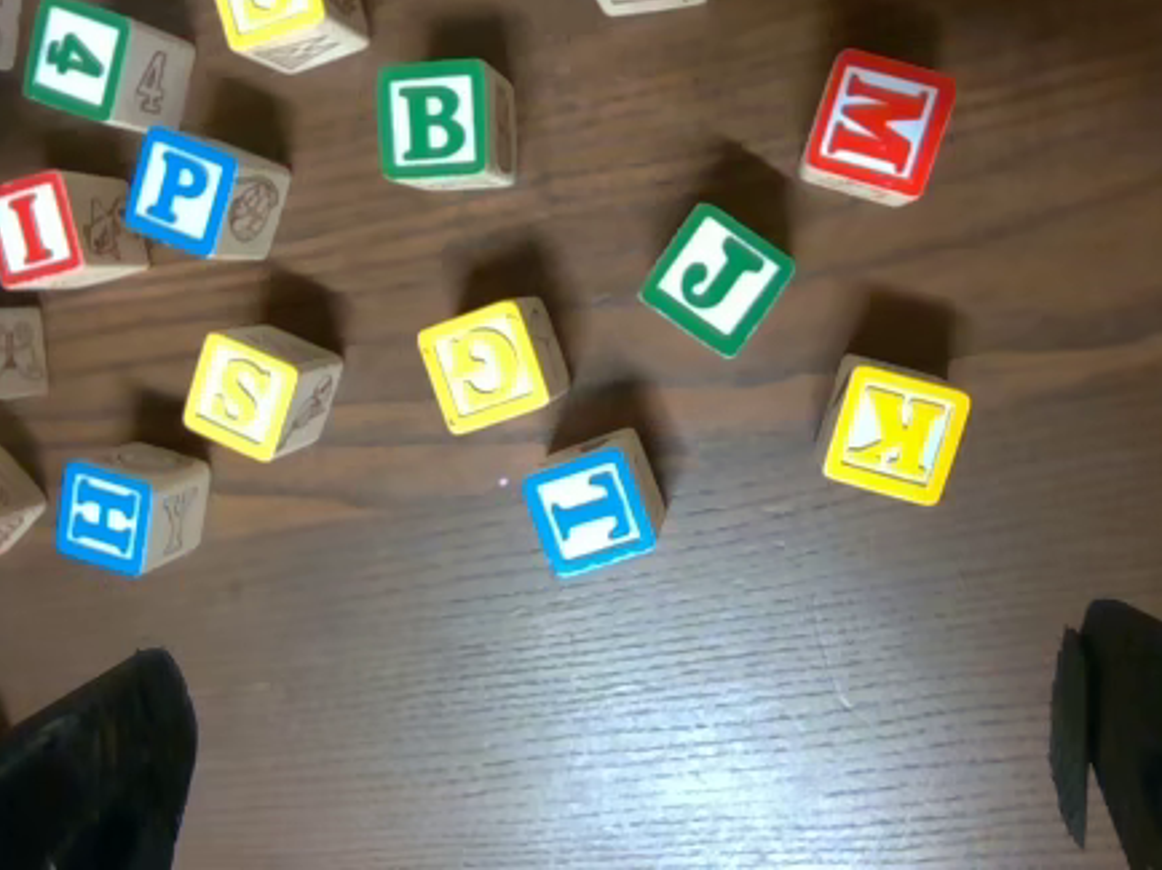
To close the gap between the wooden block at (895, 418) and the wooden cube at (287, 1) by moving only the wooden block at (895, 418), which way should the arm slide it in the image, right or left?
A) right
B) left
B
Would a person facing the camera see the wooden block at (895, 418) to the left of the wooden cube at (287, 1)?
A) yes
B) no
A
